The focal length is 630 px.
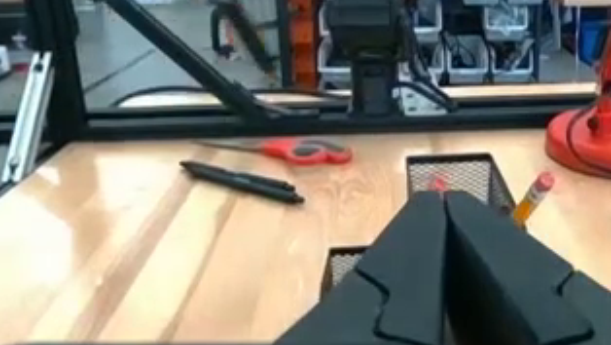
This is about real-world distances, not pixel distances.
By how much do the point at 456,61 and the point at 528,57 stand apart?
0.268 metres

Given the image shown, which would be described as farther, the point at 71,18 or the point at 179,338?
the point at 71,18

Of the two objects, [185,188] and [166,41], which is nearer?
[185,188]

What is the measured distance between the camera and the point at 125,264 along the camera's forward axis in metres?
0.507

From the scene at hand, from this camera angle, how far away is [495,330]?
0.071 meters

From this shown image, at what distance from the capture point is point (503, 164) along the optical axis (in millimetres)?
625

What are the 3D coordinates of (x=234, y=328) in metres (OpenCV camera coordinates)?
(-0.043, 0.098, 0.421)

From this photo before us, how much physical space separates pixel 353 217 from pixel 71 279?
22.3 centimetres

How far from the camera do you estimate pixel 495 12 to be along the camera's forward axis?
2.129m

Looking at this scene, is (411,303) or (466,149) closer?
(411,303)

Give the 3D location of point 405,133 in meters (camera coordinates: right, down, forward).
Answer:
(0.119, -0.046, 0.726)

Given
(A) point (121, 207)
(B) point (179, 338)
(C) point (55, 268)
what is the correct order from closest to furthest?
1. (B) point (179, 338)
2. (C) point (55, 268)
3. (A) point (121, 207)

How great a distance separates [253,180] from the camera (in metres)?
0.613

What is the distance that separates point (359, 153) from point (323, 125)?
0.071 meters

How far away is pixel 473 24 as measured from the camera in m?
2.249

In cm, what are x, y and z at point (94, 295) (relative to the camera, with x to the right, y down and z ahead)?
(-14.5, 8.4, 46.8)

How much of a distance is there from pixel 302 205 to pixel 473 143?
0.229 m

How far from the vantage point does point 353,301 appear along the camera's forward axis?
2.65 inches

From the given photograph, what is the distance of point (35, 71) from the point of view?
713mm

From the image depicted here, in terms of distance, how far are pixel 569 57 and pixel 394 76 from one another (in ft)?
9.594

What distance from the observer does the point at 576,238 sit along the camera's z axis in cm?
48.1

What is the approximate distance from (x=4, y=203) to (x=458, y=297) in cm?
61.7

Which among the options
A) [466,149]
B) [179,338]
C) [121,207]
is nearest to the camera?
[179,338]
